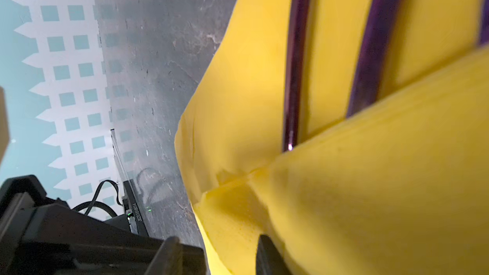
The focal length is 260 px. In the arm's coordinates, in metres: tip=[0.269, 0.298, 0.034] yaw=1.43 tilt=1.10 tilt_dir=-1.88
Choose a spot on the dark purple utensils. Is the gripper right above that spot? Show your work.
Dark purple utensils: at (297, 22)
Spot straight below the gripper: (243, 242)
Error right in the picture ~ 0.016 m
Error up in the picture ~ 0.075 m
Picture right, in the arm's axes = (cos(yaw), sin(yaw)) = (cos(1.43), sin(1.43)) = (0.140, 0.990)
Picture up, in the arm's axes = (-sin(yaw), cos(yaw)) = (-0.990, 0.140)
Move = error right * picture right + error up * picture up = 0.016 * (0.140, 0.990) + 0.075 * (-0.990, 0.140) = (-0.072, 0.026) m
New position = tip + move = (0.269, 0.298) + (-0.072, 0.026) = (0.197, 0.324) m
Distance to move = sqrt((-0.072)**2 + 0.026**2) = 0.077 m
Lined up (within 0.02 m)? 0.077 >= 0.02, so no
